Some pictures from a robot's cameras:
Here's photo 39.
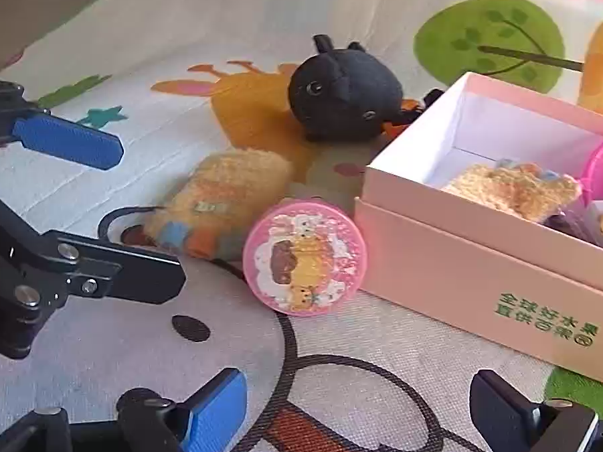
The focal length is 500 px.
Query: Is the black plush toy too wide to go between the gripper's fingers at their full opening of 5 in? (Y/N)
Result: N.
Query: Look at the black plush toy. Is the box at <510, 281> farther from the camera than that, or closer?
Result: Closer.
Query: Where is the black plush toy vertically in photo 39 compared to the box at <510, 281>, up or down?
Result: Up.
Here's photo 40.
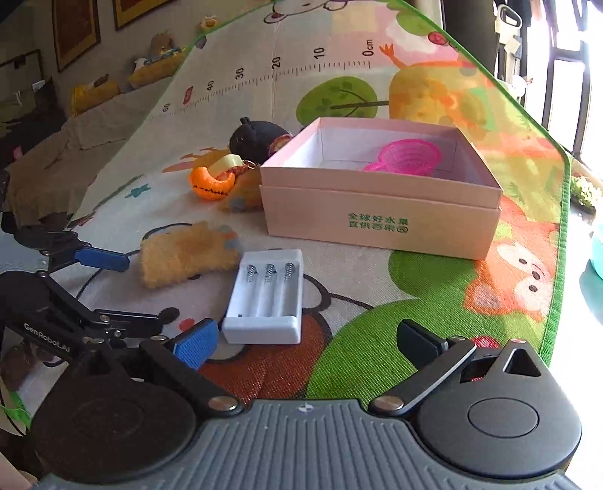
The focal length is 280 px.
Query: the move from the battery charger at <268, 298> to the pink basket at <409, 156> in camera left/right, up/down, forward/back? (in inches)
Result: 6.2 in to the right / 6.1 in up / 5.6 in forward.
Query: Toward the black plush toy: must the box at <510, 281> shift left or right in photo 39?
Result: Left.
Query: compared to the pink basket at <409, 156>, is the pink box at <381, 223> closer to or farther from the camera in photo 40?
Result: Closer.
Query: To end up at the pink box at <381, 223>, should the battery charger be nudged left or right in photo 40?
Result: Right.
